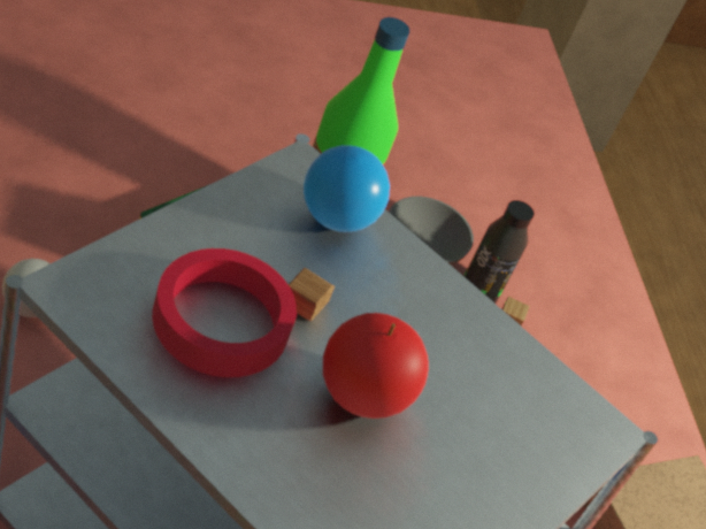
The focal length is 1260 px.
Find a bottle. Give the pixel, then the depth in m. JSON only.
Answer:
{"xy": [500, 250], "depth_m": 1.330}

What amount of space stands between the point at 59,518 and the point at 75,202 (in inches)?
15.35

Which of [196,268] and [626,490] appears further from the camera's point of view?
[626,490]

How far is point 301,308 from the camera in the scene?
2.988 ft

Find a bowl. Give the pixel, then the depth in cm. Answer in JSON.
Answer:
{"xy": [436, 225], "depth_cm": 144.3}

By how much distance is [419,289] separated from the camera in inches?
38.13

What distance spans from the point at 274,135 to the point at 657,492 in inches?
23.79

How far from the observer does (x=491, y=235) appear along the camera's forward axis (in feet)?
4.38

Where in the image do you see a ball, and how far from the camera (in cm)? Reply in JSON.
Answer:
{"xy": [346, 189], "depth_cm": 94.0}

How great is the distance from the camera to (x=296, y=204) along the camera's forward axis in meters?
1.00

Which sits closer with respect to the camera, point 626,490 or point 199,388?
point 199,388

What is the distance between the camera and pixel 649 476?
123.6 centimetres

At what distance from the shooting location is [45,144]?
1381 millimetres

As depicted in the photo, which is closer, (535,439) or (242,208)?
(535,439)

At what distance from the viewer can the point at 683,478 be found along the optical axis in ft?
4.09

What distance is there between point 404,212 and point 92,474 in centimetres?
59.1

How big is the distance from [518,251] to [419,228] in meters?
0.15

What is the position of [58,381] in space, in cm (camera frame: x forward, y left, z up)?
(99.0, 23.2, -9.2)

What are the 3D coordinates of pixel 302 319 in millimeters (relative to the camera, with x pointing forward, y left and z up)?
(915, 36, -40)

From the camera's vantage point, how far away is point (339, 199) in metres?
0.94
